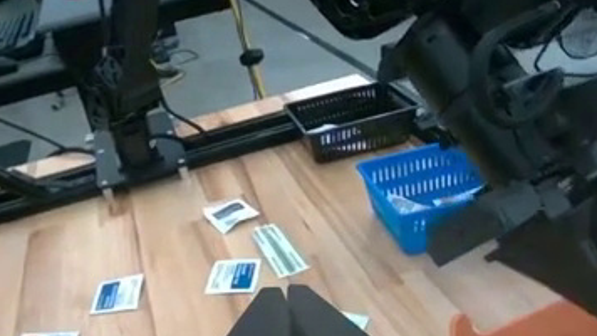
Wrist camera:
Seen from the camera, the point at (512, 103) lies at a depth of 32.0 cm.
The Euclidean distance from the point at (512, 103) to the point at (250, 143) measures 49.0 cm.
In the comparison between the point at (250, 143) and the point at (14, 311), the closer to the camera is the point at (14, 311).
The camera is separated from the point at (19, 244) by 63.5 cm.
Along the depth axis, the point at (72, 271) lies beyond the point at (560, 157) by 25.8 cm.
The point at (463, 309) sits 46.8 cm from the camera.
A straight line from the point at (72, 271) to the point at (560, 157) would be 48.6 cm long.
